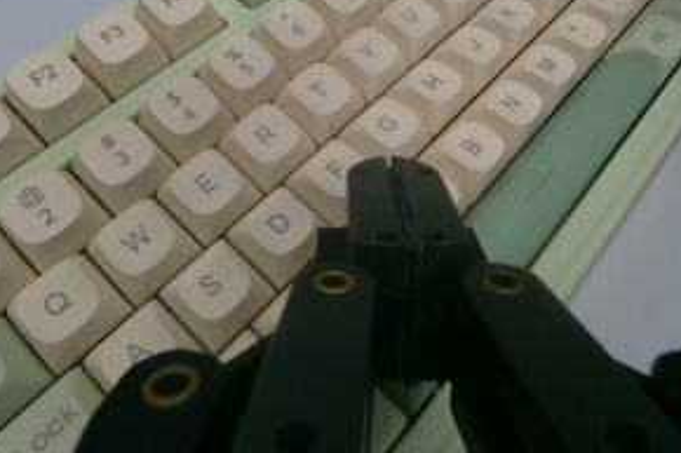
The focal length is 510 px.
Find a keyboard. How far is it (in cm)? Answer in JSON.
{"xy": [489, 34], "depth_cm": 14.6}
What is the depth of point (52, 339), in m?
0.097
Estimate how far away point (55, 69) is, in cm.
12.1
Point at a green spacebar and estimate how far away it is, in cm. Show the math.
Location: (517, 214)
Opposite edges: (538, 134), (590, 178)
Size in the image = sqrt((590 - 538)^2 + (178 - 134)^2) = 68 px
Physical size ≈ 1.7 cm
Distance from the camera = focal length * physical size / size in the image = 510 * 1.7 / 68 = 12.8 cm
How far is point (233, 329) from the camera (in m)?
0.104
